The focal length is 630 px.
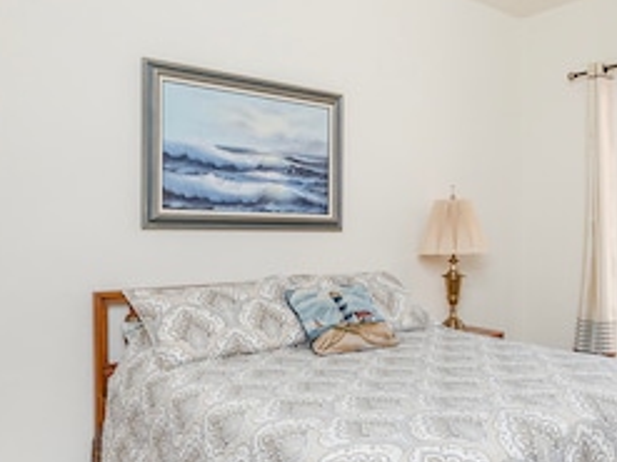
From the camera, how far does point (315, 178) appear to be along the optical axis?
11.9ft

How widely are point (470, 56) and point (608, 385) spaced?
3.03m

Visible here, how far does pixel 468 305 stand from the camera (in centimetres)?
431

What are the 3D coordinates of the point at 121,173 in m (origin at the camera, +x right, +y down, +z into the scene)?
(-0.81, -0.26, 3.16)

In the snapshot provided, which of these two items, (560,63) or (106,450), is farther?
(560,63)

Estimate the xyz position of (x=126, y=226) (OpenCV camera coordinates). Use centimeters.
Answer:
(-79, -2, 317)

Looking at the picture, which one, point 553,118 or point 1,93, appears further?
point 553,118

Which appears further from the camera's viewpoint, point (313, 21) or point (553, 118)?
point (553, 118)

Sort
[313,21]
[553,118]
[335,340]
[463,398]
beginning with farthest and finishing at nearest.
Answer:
[553,118]
[313,21]
[335,340]
[463,398]

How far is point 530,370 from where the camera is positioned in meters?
2.14

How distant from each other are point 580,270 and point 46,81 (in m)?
3.31

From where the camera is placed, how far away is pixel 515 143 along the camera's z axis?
4.58 meters

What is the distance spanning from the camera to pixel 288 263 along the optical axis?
3586 millimetres

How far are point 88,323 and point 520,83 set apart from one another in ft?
11.1

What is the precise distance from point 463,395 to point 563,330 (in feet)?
8.84

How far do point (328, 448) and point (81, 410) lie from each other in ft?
6.03

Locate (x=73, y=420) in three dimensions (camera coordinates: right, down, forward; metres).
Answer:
(-0.97, 0.83, 3.03)

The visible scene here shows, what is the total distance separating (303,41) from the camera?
11.9 ft

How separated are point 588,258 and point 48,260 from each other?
121 inches

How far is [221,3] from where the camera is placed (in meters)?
3.39

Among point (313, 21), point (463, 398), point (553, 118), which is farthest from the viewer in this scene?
point (553, 118)

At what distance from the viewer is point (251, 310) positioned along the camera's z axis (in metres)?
2.90

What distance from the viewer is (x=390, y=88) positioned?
3.97 metres
